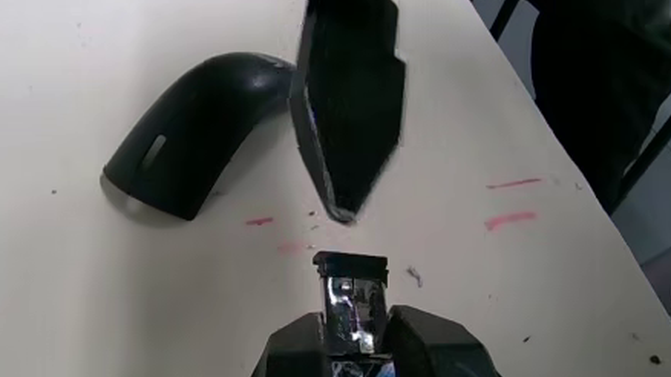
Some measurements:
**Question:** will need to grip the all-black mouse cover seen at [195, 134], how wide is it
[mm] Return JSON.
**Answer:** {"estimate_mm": 42}

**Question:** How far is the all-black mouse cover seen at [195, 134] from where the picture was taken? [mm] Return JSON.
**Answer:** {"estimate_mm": 263}

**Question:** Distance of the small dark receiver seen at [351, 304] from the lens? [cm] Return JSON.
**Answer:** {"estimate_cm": 11.0}

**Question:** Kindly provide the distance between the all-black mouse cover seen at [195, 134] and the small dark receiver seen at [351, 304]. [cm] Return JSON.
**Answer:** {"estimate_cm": 17.6}

